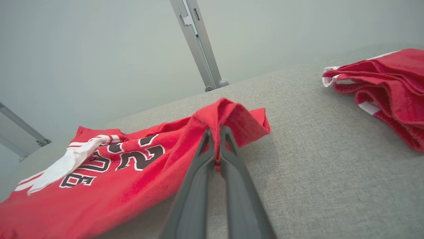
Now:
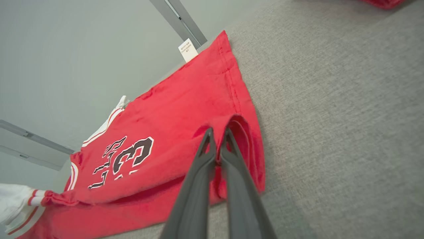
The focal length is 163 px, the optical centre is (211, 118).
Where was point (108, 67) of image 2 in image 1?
[115, 70]
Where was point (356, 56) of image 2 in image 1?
[384, 189]
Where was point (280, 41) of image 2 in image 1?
[310, 135]
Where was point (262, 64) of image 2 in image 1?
[290, 153]
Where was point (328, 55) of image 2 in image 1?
[358, 175]
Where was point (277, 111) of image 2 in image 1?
[303, 220]
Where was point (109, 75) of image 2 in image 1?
[113, 77]
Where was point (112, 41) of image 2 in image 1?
[129, 49]
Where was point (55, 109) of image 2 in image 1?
[40, 90]
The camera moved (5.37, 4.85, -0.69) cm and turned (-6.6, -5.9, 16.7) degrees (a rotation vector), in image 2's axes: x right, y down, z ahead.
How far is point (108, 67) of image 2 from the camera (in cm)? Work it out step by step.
Same point in image 1: (115, 70)
Lens distortion: small
With the camera's turn undone = (115, 70) rotated by (6.6, 5.9, -16.7) degrees = (122, 79)
Parallax in x = 122 - 108 = 14 px
Pixels from centre = 122 - 211 = -89 px
Depth = (focal length * move right - pixels from centre * move ahead) / parallax = (163 * 5.37 - (-89) * (-0.69)) / 14 = (875.31 - 61.41) / 14 = 813.9 / 14 = 58.1 cm
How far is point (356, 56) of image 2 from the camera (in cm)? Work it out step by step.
Same point in image 1: (384, 189)
Lens distortion: too large to triangulate
Depth: about 12.3 cm
